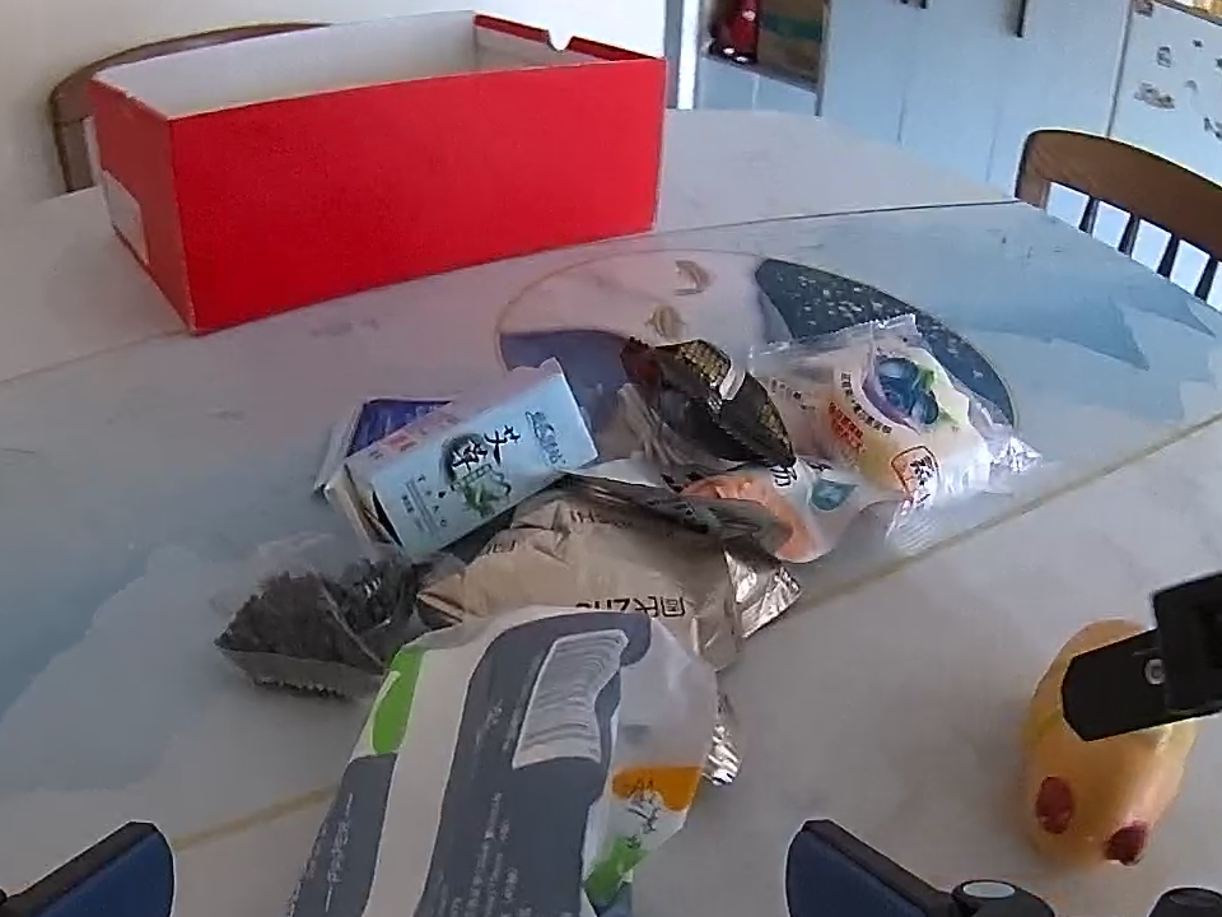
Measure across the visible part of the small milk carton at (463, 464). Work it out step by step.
Real size ~ 7.9 cm
Opposite edges: (355, 525), (576, 401)
Apparent size = sqrt((576 - 355)**2 + (525 - 401)**2) = 253 px
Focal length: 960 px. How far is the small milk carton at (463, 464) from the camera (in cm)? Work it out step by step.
Distance from the camera = focal length * real size / apparent size = 960 * 7.9 / 253 = 30.0 cm
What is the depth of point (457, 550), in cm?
29.7
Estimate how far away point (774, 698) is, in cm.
25.8
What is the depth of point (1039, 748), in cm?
20.8
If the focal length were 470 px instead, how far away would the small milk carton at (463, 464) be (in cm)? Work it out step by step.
Distance from the camera = focal length * real size / apparent size = 470 * 7.9 / 253 = 14.7 cm
